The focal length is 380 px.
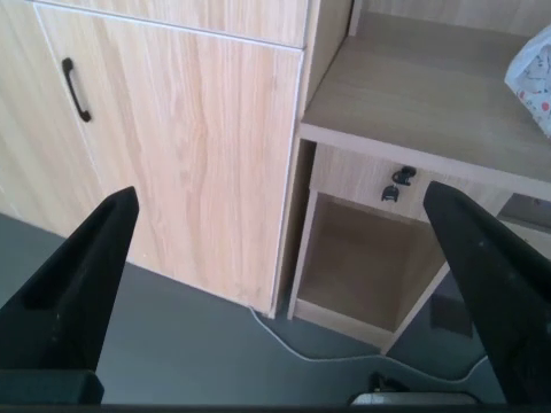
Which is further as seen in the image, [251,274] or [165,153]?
[251,274]

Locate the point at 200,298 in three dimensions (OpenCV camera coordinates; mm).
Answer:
(-226, 277, 1103)

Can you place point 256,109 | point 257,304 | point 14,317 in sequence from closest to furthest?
point 14,317
point 256,109
point 257,304

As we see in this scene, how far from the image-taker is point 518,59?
0.637 metres

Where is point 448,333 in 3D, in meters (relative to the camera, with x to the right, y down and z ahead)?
(0.477, 0.355, 1.084)

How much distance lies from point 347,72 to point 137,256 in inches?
28.93

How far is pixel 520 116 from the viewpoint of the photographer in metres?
0.621

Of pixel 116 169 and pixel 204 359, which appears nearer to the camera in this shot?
pixel 116 169

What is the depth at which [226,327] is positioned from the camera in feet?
3.468

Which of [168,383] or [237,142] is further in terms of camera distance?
[168,383]

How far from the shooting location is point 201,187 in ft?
2.437

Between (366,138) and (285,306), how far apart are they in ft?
2.196

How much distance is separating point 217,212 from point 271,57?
14.24 inches

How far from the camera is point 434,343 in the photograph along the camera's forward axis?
41.96 inches

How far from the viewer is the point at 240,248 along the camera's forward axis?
849mm

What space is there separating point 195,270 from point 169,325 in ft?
0.670

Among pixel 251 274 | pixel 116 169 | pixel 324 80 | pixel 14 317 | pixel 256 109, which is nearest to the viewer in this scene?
pixel 14 317

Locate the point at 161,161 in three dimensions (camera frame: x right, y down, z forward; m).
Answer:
(-0.225, -0.088, 0.725)

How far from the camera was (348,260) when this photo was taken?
1.096 metres

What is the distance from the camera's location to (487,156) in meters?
0.556

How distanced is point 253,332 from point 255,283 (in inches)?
7.98

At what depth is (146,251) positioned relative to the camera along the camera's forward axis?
3.280 ft

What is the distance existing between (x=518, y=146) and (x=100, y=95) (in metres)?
0.677
